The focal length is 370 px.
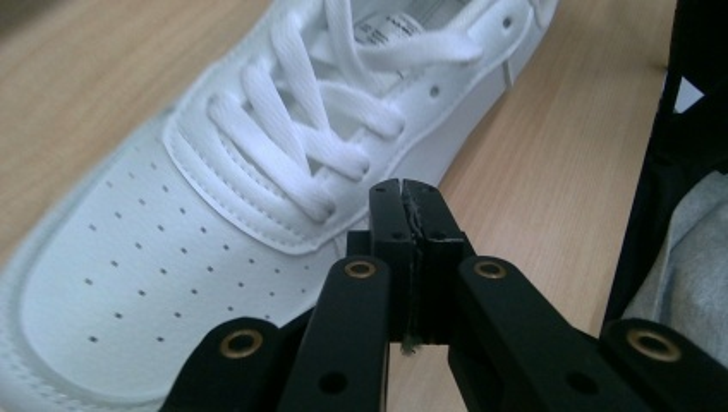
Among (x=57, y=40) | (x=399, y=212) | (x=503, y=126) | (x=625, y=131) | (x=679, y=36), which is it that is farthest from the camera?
(x=679, y=36)

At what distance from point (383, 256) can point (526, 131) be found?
19.6 centimetres

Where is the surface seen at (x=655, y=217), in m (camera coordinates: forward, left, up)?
(0.249, -0.196, -0.007)

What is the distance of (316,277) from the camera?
0.441 feet

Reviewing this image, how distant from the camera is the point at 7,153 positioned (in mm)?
149

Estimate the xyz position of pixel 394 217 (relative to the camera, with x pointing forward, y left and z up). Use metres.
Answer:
(0.088, -0.007, -0.003)

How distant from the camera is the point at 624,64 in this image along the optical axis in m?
0.293

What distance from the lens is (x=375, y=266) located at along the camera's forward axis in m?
0.073

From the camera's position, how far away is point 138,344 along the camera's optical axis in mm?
114

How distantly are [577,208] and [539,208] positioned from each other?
0.030 metres

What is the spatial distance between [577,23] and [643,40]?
0.070 metres

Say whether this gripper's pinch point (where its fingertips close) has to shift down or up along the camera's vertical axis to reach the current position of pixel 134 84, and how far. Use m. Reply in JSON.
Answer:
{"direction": "up", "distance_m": 0.064}

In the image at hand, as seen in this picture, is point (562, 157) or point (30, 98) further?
point (562, 157)

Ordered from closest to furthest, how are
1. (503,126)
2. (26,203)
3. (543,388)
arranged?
(543,388) < (26,203) < (503,126)

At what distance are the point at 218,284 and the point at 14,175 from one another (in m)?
0.101

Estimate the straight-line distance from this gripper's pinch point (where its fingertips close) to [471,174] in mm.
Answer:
116

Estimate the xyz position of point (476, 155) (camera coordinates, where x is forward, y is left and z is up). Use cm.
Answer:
(22.0, -6.6, 3.0)

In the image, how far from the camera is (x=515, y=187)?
0.727 feet

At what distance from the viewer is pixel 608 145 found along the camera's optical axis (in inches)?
10.17

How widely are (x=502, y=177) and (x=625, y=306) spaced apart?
0.108m

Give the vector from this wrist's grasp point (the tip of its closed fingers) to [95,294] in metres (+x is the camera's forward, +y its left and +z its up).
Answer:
(0.001, 0.093, -0.020)

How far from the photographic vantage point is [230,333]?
2.39 inches

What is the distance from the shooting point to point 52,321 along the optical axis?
109 millimetres

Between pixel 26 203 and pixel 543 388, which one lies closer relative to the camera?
pixel 543 388

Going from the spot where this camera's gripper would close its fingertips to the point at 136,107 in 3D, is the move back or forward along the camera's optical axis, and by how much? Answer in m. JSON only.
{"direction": "forward", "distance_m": 0.057}

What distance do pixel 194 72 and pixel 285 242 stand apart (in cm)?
11.1

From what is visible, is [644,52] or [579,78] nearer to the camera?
[579,78]
